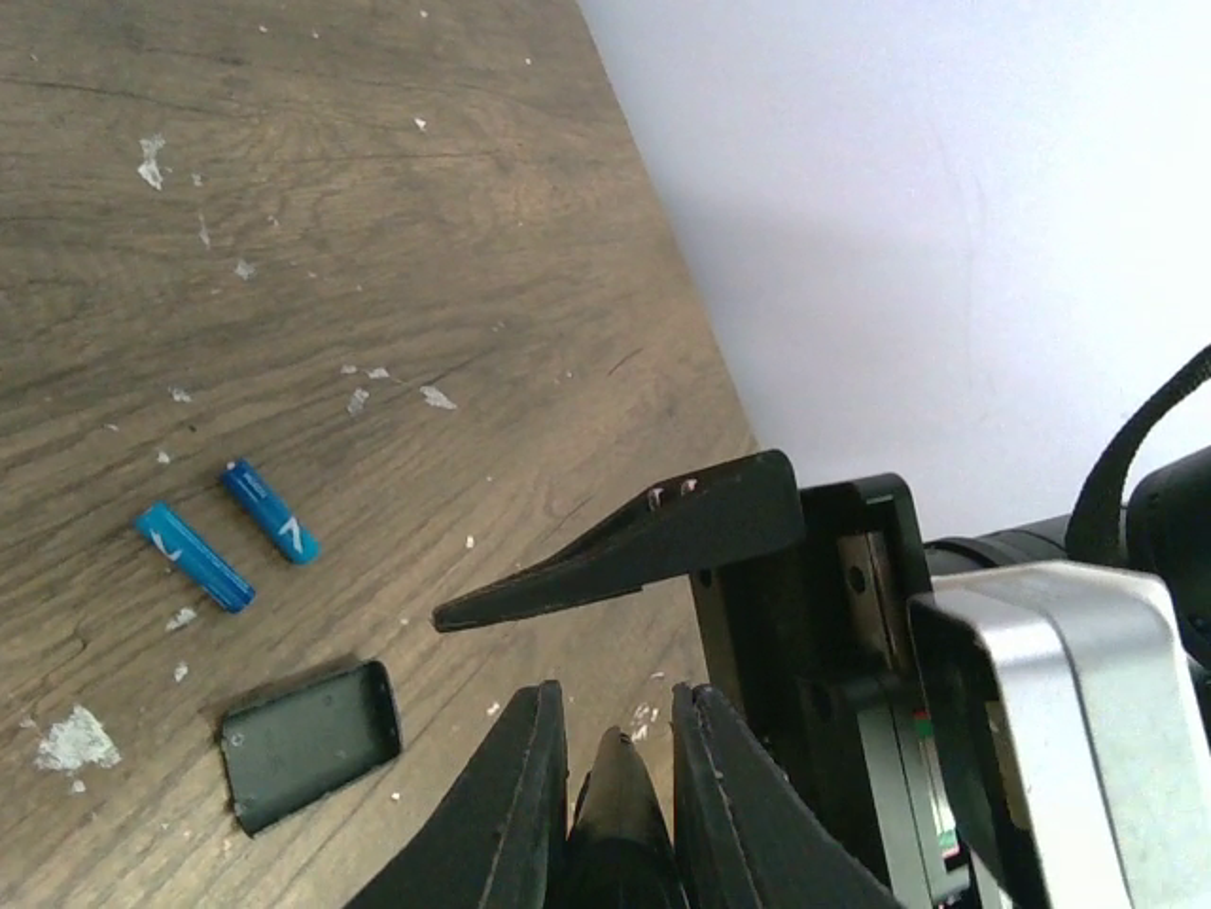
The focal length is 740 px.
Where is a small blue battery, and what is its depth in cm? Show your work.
Position in the image: (165, 531)
Edges: (146, 512), (245, 605)
Apparent span = √((245 − 146)² + (605 − 512)²) = 136 px
Physical span ≈ 4.2 cm
Depth = focal length × physical span / apparent span = 740 × 4.2 / 136 = 22.9 cm
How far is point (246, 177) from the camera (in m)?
0.30
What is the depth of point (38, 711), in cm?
19.6
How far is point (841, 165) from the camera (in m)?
0.67
